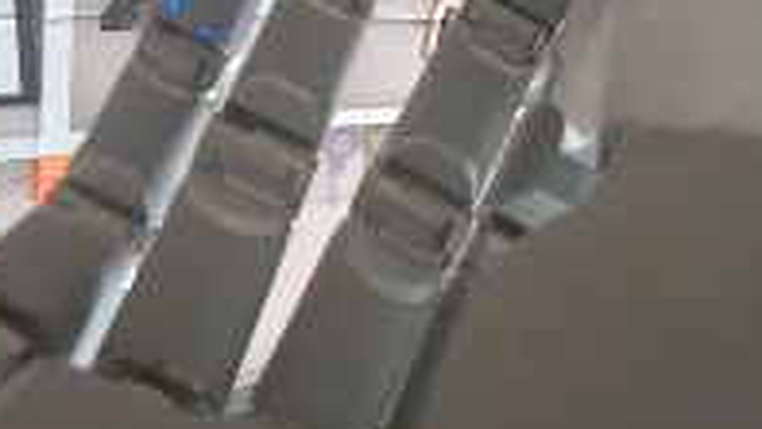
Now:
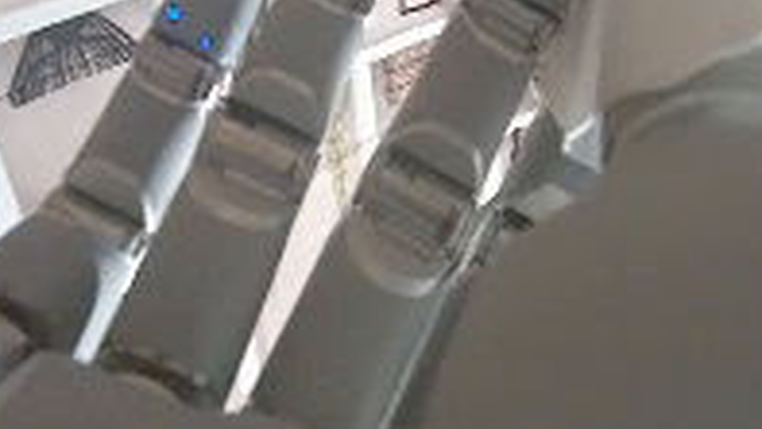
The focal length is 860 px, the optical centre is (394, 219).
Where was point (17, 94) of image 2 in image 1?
[109, 19]
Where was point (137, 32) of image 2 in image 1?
hidden
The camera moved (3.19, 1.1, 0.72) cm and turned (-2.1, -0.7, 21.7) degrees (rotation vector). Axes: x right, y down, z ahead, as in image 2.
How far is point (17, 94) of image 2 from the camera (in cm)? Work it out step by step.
In image 1: (109, 19)
Lens distortion: small, but non-square pixels can throw off triangulation
Depth by eye ≈ 63.8 cm
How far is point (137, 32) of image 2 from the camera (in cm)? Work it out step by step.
In image 1: hidden, so can't triangulate
Depth by eye ≈ 70.0 cm
